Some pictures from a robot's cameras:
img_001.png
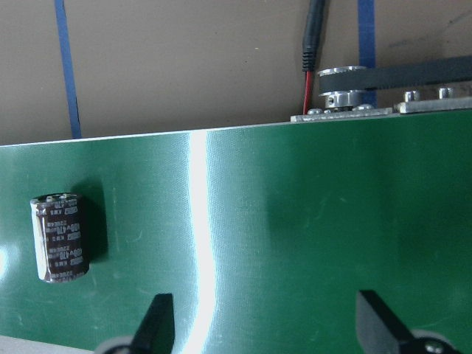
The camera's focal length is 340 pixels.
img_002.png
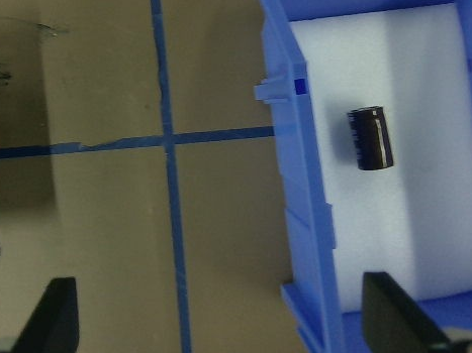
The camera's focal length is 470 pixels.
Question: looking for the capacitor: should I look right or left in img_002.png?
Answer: Right

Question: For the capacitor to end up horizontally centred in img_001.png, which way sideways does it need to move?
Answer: Right

